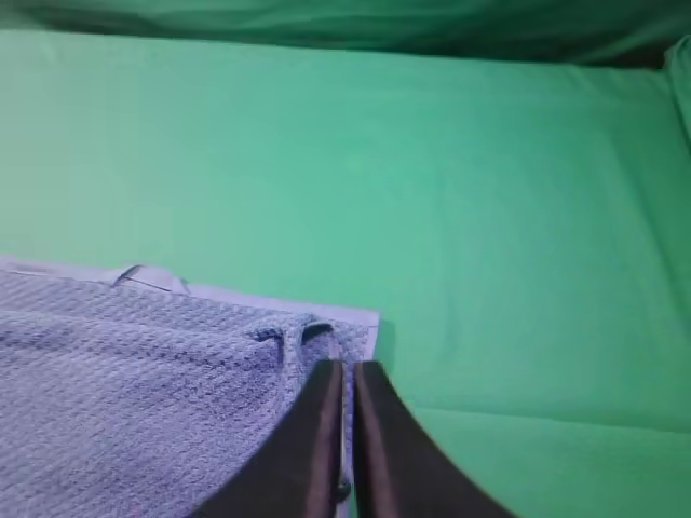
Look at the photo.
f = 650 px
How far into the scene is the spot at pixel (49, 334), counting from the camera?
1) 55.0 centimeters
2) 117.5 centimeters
1
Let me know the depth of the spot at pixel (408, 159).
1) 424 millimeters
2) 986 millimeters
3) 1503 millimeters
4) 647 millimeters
4
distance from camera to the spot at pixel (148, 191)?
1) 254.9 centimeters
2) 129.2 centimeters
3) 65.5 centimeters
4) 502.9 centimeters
3
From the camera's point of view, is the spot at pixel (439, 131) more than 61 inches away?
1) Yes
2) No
2
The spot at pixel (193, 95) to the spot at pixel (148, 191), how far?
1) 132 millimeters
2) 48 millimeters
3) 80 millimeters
1
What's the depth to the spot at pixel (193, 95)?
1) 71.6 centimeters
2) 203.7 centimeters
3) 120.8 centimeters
1
